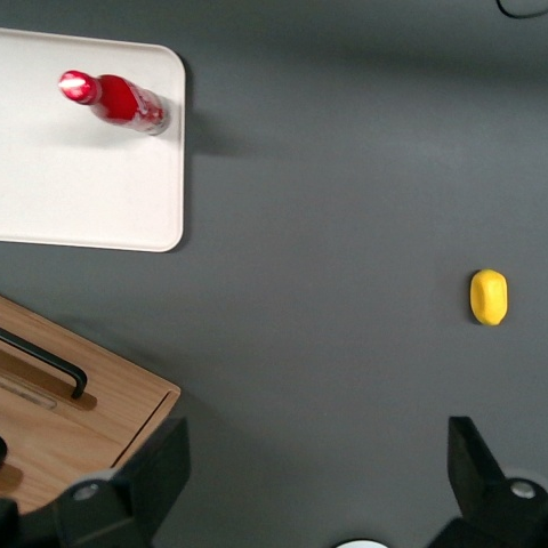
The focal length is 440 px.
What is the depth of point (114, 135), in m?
0.58
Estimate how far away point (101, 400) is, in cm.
53.6
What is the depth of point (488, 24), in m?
0.58
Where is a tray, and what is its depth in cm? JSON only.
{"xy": [63, 177], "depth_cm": 58.7}
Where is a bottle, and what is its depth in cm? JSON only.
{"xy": [121, 103], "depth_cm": 45.2}
